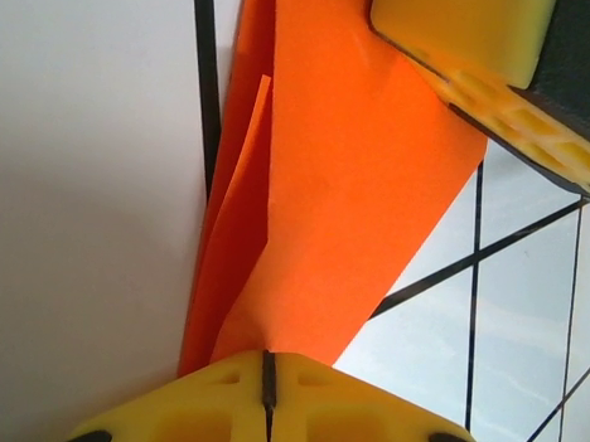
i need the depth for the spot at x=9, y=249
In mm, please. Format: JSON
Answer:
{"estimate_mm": 65}
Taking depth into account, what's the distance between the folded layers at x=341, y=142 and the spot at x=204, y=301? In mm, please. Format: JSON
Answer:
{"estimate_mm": 44}
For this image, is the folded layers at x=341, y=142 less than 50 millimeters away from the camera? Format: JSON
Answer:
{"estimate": false}
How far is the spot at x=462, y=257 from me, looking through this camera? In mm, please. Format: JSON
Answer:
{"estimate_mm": 157}
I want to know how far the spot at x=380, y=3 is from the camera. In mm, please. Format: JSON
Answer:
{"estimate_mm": 103}
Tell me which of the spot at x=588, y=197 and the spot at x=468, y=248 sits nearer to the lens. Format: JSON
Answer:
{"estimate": "spot at x=588, y=197"}
